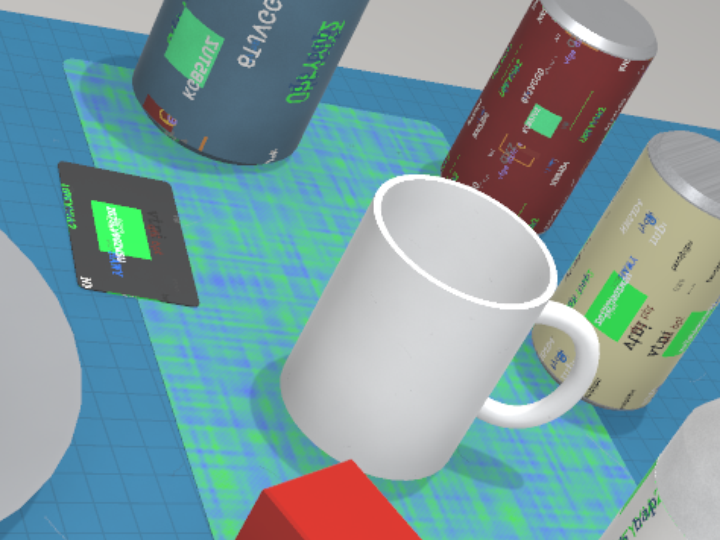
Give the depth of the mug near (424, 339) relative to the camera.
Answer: around 26.2 in
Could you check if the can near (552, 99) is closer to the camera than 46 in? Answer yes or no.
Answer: yes
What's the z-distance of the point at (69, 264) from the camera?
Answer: around 28.7 in
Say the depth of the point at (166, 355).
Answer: around 27.9 in
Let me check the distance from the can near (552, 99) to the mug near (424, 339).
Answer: around 8.7 in
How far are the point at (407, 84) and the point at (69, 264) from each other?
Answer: around 12.1 in
